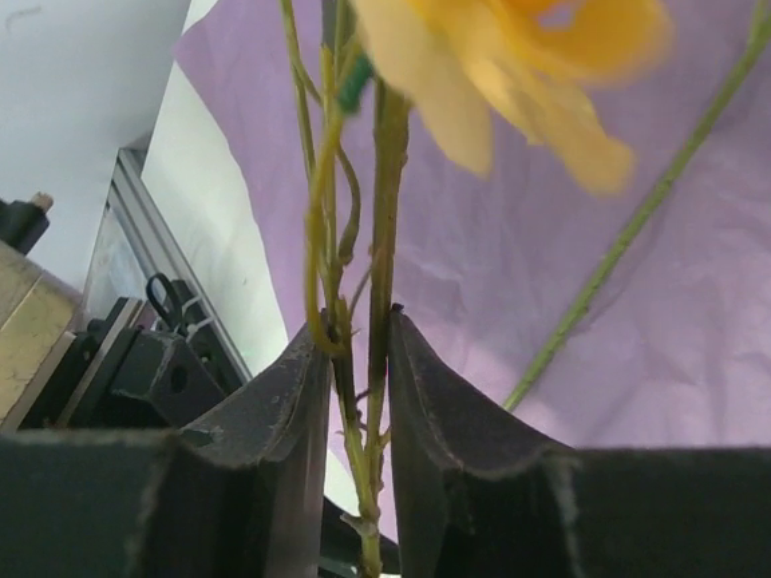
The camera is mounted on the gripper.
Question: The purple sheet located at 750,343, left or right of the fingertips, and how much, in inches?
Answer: 5.2 in to the right.

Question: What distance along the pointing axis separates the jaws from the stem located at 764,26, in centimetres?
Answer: 9.9 cm.

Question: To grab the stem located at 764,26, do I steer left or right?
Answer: Right.

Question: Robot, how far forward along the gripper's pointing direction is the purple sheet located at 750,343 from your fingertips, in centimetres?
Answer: 1.9 cm.

